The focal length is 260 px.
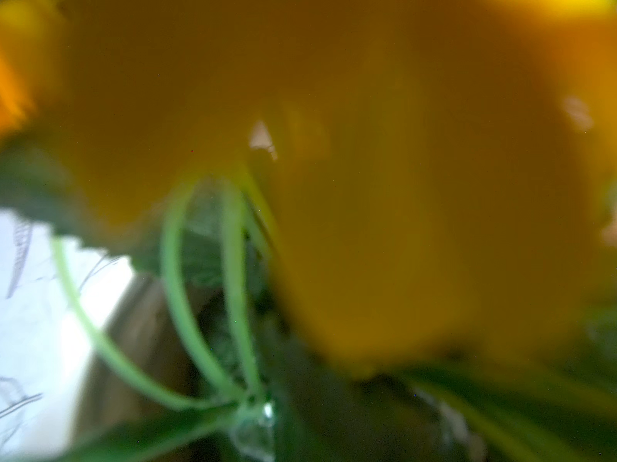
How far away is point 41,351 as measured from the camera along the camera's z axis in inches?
4.63

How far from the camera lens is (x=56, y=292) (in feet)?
0.424

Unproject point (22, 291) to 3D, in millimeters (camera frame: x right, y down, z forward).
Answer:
(-130, 26, 129)

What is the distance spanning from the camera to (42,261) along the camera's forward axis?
13.6 cm

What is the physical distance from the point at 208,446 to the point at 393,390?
0.061 metres

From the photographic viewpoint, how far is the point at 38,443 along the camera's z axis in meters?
0.104

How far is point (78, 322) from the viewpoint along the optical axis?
0.123 metres

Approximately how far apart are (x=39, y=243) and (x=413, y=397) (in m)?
0.184

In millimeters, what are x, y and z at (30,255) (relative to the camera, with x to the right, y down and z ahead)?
(-135, 11, 137)

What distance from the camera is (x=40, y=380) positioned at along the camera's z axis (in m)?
0.112

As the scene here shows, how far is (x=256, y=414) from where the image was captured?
7.1 centimetres

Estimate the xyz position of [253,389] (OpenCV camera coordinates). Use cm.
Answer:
(-1.9, 5.3, 9.6)

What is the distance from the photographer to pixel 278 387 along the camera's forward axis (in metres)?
0.090

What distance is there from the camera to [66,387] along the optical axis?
11.1 centimetres
